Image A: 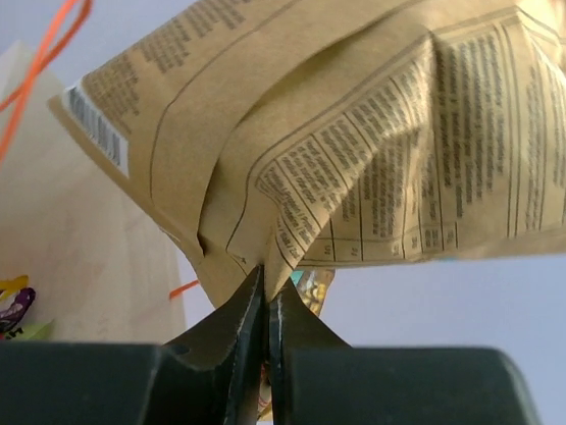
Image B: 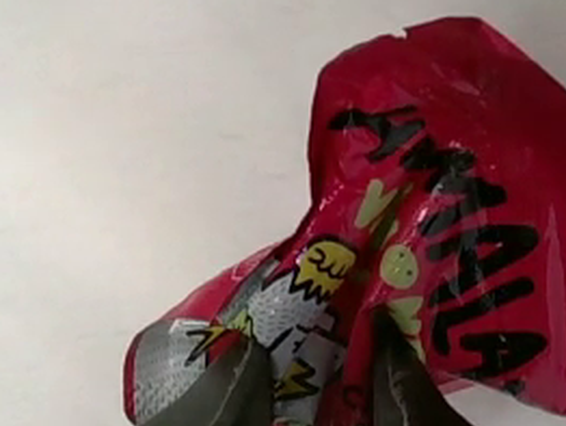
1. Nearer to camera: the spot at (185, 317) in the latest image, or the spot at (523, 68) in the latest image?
spot at (523, 68) in the latest image
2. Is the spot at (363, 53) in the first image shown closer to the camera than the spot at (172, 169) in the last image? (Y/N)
Y.
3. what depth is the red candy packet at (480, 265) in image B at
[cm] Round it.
12
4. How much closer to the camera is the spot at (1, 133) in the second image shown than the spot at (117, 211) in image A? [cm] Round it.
8
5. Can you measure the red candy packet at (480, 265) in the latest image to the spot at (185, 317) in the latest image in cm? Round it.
5
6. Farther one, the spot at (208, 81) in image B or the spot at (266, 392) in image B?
spot at (208, 81) in image B
